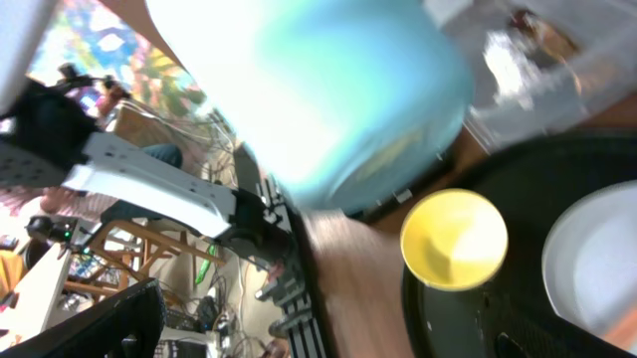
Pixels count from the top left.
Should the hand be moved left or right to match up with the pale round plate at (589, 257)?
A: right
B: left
A
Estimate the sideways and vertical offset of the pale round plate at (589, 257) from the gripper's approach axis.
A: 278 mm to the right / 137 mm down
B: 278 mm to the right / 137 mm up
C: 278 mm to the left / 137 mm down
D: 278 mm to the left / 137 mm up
A
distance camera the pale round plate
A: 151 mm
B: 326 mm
B
